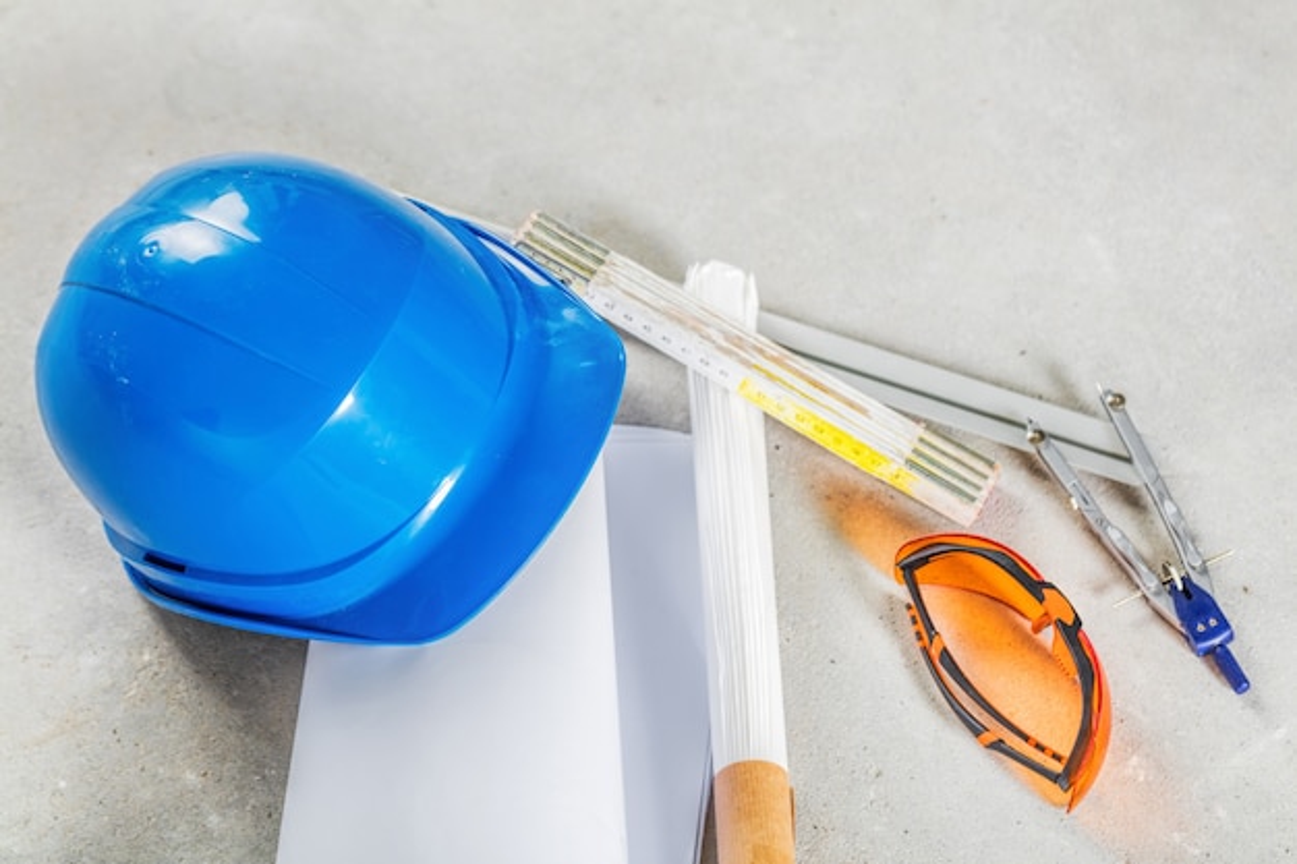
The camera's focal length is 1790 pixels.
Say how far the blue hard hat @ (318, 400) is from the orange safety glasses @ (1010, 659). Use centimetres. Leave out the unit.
40.2
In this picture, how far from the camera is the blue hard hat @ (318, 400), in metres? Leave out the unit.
0.764
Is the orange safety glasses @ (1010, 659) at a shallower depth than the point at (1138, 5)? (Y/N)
Y
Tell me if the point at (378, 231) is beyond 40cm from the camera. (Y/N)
Y
